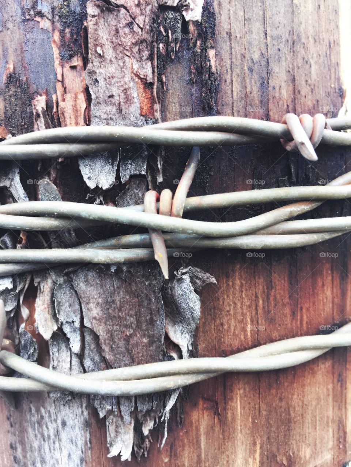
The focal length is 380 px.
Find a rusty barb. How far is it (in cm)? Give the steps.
Position in the image: (170, 207)
Edge pixels: (155, 258), (195, 147)
Span in pixels = √((195 - 155)² + (258 - 147)²) = 118 px
Actual span ≈ 2.0 cm
Distance from the camera = focal length · actual span / span in pixels = 380 · 2.0 / 118 = 6.4 cm
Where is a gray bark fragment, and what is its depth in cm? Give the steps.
Position in the image: (96, 365)
Edge pixels: (86, 327), (105, 414)
Span in pixels = √((105 - 86)² + (414 - 327)²) = 89 px
Actual span ≈ 1.7 cm
Distance from the camera = focal length · actual span / span in pixels = 380 · 1.7 / 89 = 7.3 cm
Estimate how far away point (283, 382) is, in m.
0.08
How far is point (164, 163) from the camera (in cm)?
7.4
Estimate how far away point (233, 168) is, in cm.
7.5
